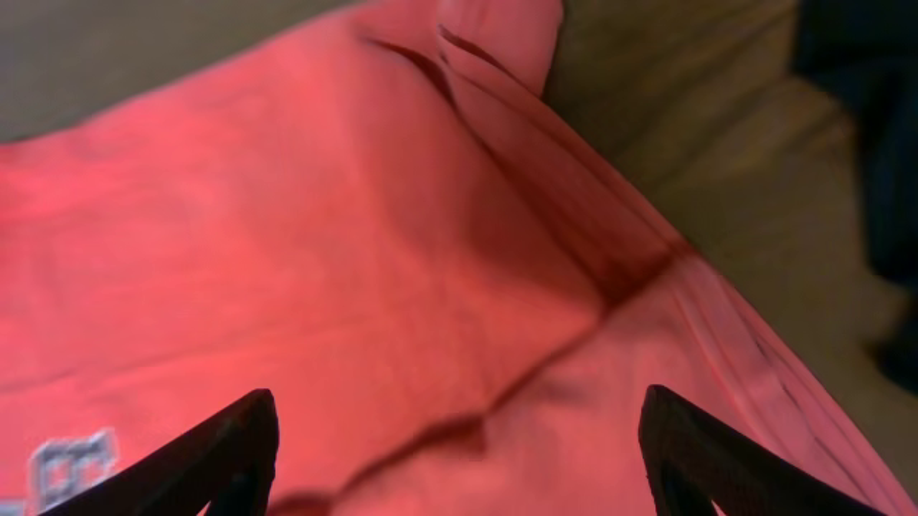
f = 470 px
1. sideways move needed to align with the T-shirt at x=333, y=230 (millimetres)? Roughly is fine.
56 to the left
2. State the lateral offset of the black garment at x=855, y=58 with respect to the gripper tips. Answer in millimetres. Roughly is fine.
146 to the right
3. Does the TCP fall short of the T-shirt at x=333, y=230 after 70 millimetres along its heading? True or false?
true
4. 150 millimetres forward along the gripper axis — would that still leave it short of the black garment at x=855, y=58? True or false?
false
